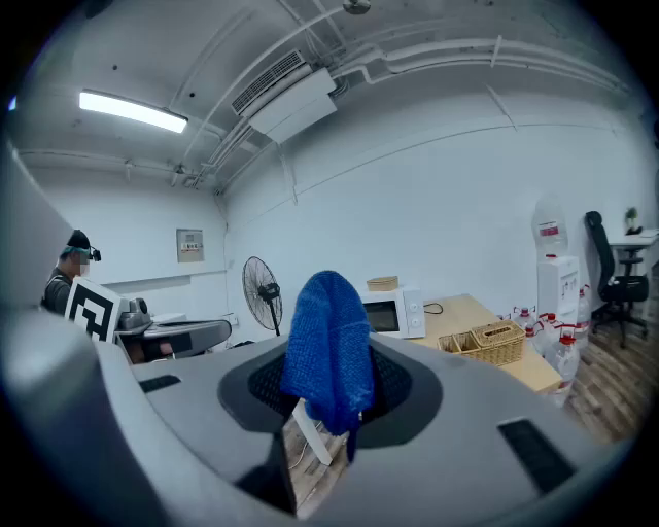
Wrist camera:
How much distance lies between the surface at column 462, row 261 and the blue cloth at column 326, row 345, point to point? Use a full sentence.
The distance separating the surface at column 462, row 261 and the blue cloth at column 326, row 345 is roughly 1.53 meters.
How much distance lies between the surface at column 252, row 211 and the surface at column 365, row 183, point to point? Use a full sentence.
The distance separating the surface at column 252, row 211 and the surface at column 365, row 183 is roughly 1.83 meters.
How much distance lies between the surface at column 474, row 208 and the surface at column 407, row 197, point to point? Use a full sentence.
The distance separating the surface at column 474, row 208 and the surface at column 407, row 197 is roughly 0.61 meters.
